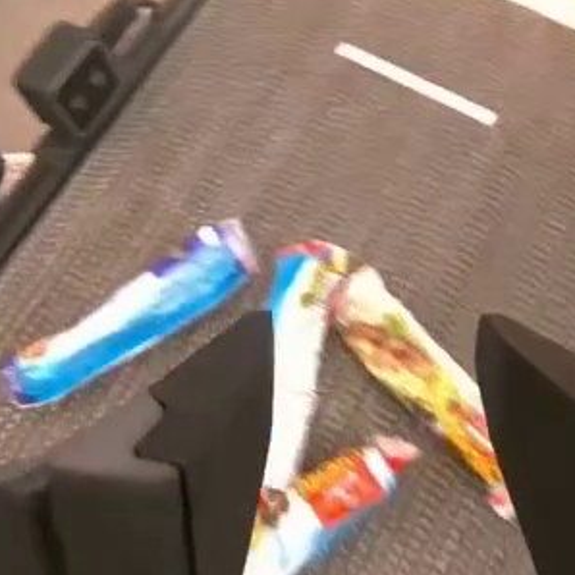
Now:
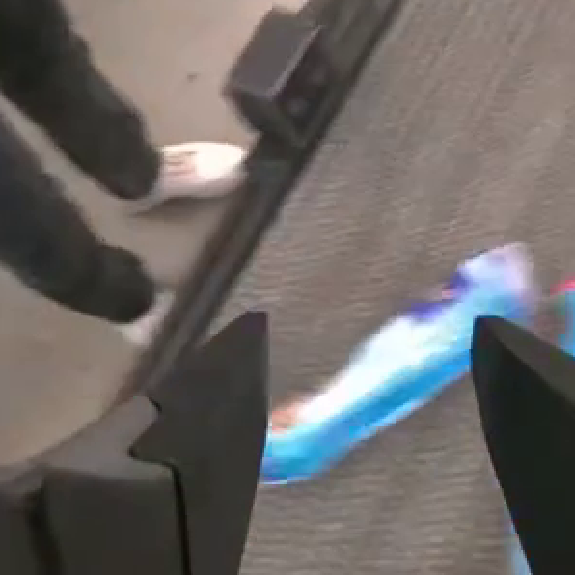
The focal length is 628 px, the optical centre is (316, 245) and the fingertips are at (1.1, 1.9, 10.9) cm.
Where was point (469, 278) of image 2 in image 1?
[199, 244]
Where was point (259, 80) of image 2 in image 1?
[43, 77]
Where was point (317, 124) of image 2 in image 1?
[99, 121]
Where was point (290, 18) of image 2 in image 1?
[77, 29]
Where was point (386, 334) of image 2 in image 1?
[132, 286]
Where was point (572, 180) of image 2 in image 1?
[293, 177]
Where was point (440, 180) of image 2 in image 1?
[194, 172]
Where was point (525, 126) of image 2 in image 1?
[264, 134]
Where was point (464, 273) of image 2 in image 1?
[195, 239]
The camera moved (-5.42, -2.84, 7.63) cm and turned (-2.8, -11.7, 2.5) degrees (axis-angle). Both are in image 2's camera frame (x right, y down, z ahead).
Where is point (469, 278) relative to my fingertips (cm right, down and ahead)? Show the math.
Same point in image 1: (199, 244)
Lens distortion: small
Without the rotation = (199, 244) rotated by (2.8, 11.7, -2.5) degrees = (328, 216)
Parallax in x = 328 - 469 = -141 px
Pixels from centre = 328 - 316 = 12 px
Depth = (focal length * move right - pixels from centre * move ahead) / parallax = (628 * (-5.42) - 12 * 7.63) / (-141) = (-3403.76 - 91.56) / (-141) = -3495.32 / (-141) = 24.8 cm
Right of the camera = (x - centre x) * depth / focal length = (469 - 316) * 24.8 / 628 = 6.0 cm
Down from the camera = (y - centre y) * depth / focal length = (278 - 245) * 24.8 / 628 = 1.3 cm
From the fingertips = (right, down, depth) - fingertips = (6.0, 1.3, 24.8) - (1.1, 1.9, 10.9) = (4.9, -0.6, 13.9) cm
Would the fingertips close on that exact spot? no
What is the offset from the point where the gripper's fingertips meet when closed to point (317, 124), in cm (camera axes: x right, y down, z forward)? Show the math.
Same point in image 1: (99, 121)
Lens distortion: small
Without the rotation = (99, 121) rotated by (2.8, 11.7, -2.5) degrees = (228, 102)
Parallax in x = 228 - 317 = -89 px
Pixels from centre = 228 - 316 = -88 px
Depth = (focal length * move right - pixels from centre * move ahead) / parallax = (628 * (-5.42) - (-88) * 7.63) / (-89) = (-3403.76 - (-671.44)) / (-89) = -2732.32 / (-89) = 30.7 cm
Right of the camera = (x - centre x) * depth / focal length = (317 - 316) * 30.7 / 628 = 0.0 cm
Down from the camera = (y - centre y) * depth / focal length = (124 - 245) * 30.7 / 628 = -5.9 cm
From the fingertips = (right, down, depth) - fingertips = (0.0, -5.9, 30.7) - (1.1, 1.9, 10.9) = (-1.1, -7.8, 19.8) cm
Would the fingertips close on that exact spot? no
